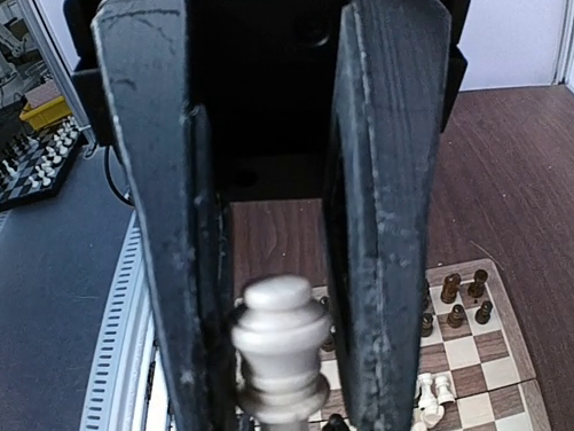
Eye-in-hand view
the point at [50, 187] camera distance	65.2 cm
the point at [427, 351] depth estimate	33.2 cm
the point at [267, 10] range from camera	6.8 cm
